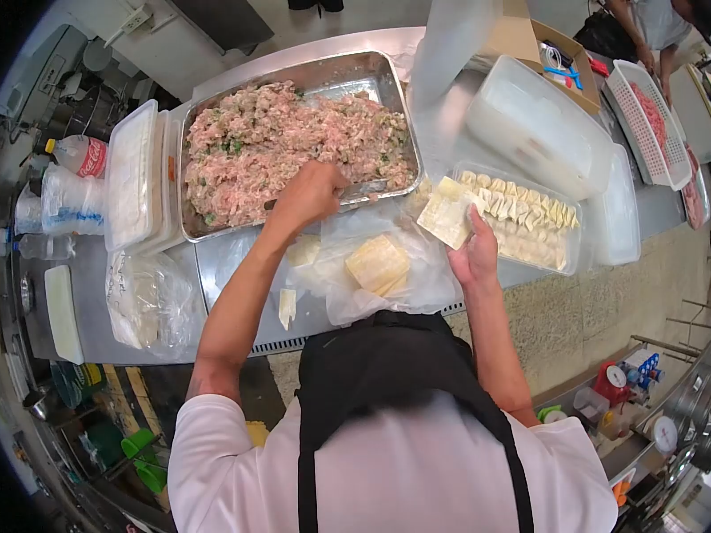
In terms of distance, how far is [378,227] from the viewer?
0.51 m

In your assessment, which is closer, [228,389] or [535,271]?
[228,389]

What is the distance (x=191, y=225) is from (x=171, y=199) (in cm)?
7.5

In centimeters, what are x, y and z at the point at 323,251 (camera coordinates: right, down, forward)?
(-5.9, -2.8, 50.6)

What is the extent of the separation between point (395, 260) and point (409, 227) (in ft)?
0.23

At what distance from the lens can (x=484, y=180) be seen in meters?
0.46

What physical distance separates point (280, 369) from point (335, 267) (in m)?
1.22

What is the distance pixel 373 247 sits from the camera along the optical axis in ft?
1.58

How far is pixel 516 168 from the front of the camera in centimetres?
46.1

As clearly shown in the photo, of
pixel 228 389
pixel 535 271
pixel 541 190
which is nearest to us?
pixel 228 389

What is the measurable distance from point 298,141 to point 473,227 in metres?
0.33

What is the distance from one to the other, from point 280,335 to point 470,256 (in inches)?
15.75

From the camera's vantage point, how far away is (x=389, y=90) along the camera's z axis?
459mm

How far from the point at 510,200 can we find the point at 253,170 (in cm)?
48.2

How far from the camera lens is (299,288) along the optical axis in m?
0.52

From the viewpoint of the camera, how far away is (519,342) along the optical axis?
55.66 inches

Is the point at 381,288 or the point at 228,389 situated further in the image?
the point at 381,288

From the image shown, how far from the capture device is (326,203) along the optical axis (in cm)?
33.6

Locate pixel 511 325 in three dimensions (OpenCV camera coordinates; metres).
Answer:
(0.934, 0.358, 1.422)

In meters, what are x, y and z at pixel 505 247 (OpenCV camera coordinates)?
(0.293, -0.038, 0.477)

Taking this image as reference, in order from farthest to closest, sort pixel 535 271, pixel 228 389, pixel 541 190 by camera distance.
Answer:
pixel 535 271, pixel 541 190, pixel 228 389

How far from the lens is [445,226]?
393 mm

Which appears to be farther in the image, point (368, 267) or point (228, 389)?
point (368, 267)
